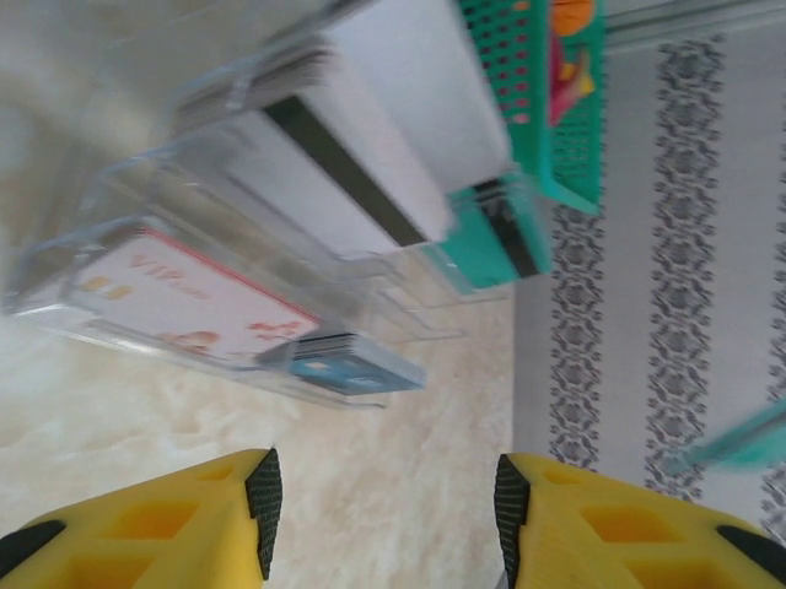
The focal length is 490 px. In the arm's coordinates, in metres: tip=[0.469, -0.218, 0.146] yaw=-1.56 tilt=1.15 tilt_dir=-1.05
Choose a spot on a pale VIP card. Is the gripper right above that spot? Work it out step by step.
Pale VIP card: pixel (151, 287)
Where the gripper would land: (35, 404)
Offset right in the image ≈ 0.014 m
Offset up in the image ≈ 0.038 m
Image right, in the arm's axes = (cos(yaw), sin(yaw)) = (cos(-1.56), sin(-1.56)) = (0.011, -1.000)
Image up, in the arm's axes = (-sin(yaw), cos(yaw)) = (1.000, 0.011)
Move = offset right × image right + offset up × image up = 0.014 × (0.011, -1.000) + 0.038 × (1.000, 0.011) = (0.038, -0.014) m
New position = tip + move = (0.469, -0.218) + (0.038, -0.014) = (0.507, -0.232) m
Length of the move = √(0.038² + (-0.014)²) = 0.040 m
Lined up (within 0.02 m)? 0.040 ≥ 0.02, so no
